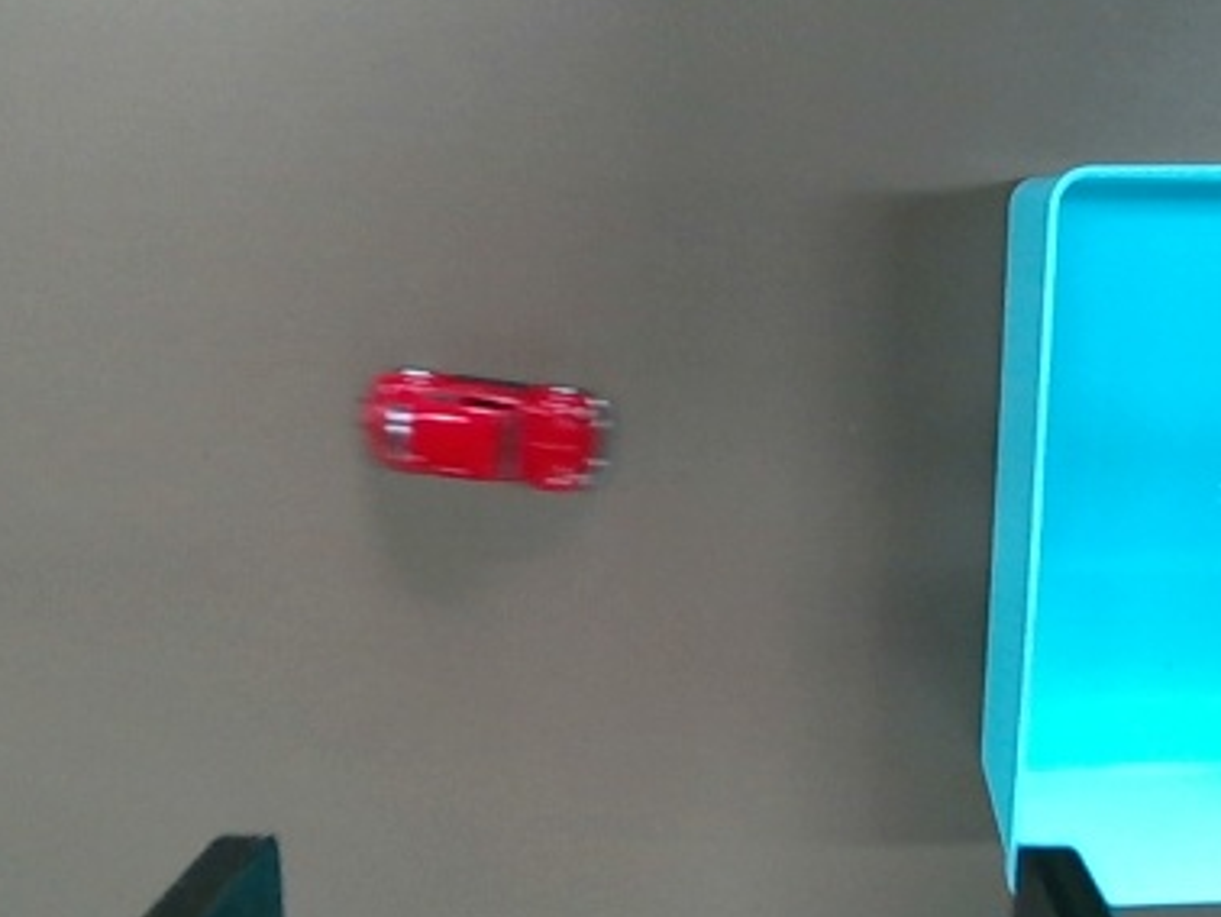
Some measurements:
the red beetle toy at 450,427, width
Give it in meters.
0.046m.
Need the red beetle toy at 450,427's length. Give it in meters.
0.114m.
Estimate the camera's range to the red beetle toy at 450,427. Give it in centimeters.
54.7cm.
